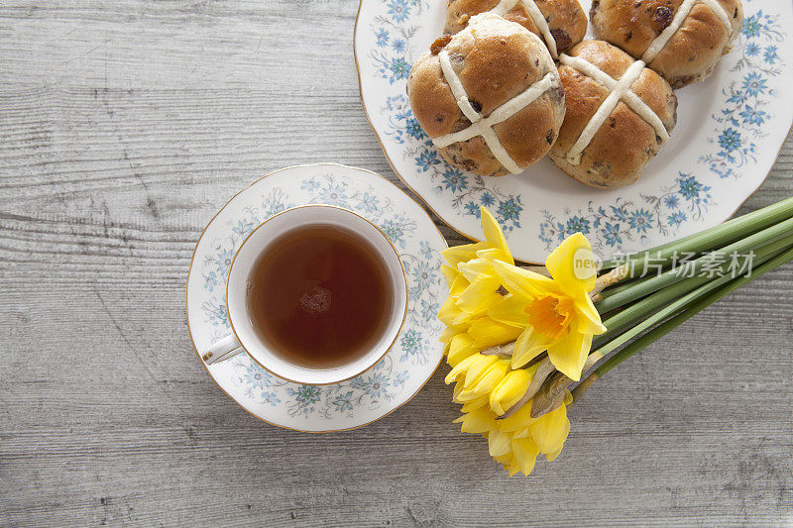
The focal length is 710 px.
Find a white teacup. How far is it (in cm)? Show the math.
Location: (241, 284)
Edges: (203, 360), (390, 241)
Apparent span = √((390 − 203)² + (360 − 241)²) = 222 px
Physical span ≈ 11.0 cm
Depth = focal length × physical span / apparent span = 710 × 11.0 / 222 = 35.2 cm
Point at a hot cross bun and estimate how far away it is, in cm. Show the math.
Location: (489, 96)
Edges: (455, 35), (526, 165)
Apparent span = √((526 − 455)² + (165 − 35)²) = 148 px
Physical span ≈ 7.4 cm
Depth = focal length × physical span / apparent span = 710 × 7.4 / 148 = 35.5 cm
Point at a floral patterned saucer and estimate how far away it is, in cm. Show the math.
Location: (361, 387)
Edges: (309, 165), (337, 429)
Apparent span = √((337 − 309)² + (429 − 165)²) = 265 px
Physical span ≈ 13.9 cm
Depth = focal length × physical span / apparent span = 710 × 13.9 / 265 = 37.2 cm
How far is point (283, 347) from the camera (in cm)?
36.6
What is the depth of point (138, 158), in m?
0.408
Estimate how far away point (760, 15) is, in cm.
40.1
